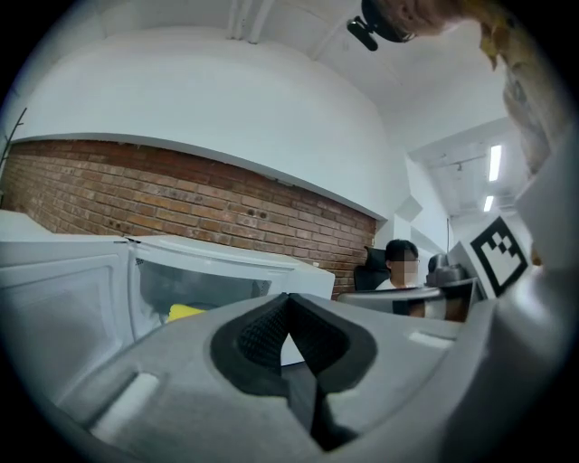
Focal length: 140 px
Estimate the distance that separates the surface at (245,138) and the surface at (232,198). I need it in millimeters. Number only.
322
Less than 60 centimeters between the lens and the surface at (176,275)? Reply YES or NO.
YES
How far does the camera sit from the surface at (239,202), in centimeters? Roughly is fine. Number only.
71
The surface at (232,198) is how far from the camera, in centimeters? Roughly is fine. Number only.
70
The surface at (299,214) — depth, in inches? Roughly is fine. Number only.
34
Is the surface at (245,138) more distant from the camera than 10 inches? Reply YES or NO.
YES
